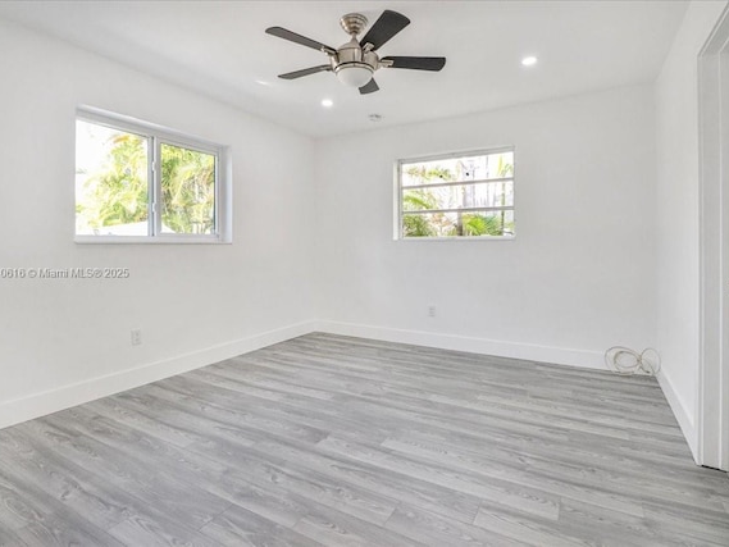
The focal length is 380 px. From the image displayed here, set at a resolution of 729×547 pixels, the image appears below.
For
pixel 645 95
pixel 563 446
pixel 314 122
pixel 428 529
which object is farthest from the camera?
pixel 314 122

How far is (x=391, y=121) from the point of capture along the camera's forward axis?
4.26 meters

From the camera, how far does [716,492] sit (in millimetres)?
1668

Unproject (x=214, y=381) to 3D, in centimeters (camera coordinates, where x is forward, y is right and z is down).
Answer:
(326, -127, 91)

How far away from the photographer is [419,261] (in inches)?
171

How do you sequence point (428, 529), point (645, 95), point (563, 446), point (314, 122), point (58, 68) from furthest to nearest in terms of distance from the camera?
point (314, 122)
point (645, 95)
point (58, 68)
point (563, 446)
point (428, 529)

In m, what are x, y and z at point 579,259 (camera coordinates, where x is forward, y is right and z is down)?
(3.51, 2.03, -0.13)

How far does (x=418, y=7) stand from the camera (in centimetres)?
222

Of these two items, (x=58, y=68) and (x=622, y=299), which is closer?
(x=58, y=68)

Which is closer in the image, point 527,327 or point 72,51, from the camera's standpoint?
point 72,51

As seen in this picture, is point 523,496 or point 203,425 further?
point 203,425

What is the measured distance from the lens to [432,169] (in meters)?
4.38

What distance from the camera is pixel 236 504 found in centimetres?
168

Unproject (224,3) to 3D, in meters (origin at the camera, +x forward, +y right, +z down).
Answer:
(2.22, -0.80, -1.56)

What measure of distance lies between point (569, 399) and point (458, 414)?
0.91 m

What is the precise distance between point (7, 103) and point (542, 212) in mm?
4189

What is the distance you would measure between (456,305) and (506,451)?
85.4 inches

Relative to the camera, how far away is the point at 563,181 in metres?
3.56

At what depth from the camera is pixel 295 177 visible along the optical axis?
476cm

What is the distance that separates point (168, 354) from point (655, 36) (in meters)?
4.43

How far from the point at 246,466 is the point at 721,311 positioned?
249 cm

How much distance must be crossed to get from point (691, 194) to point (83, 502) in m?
3.40

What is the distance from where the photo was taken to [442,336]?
166 inches
